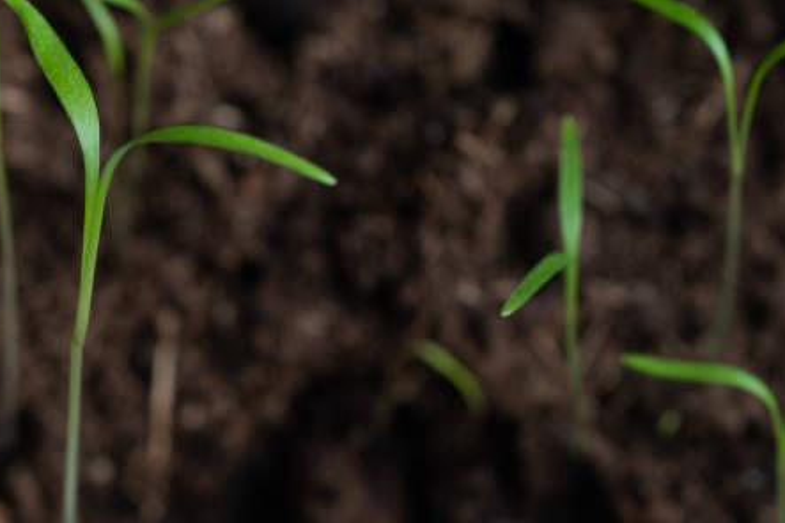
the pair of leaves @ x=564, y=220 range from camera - 13.4 centimetres.
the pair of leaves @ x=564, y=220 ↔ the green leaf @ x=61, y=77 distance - 4.8 centimetres.
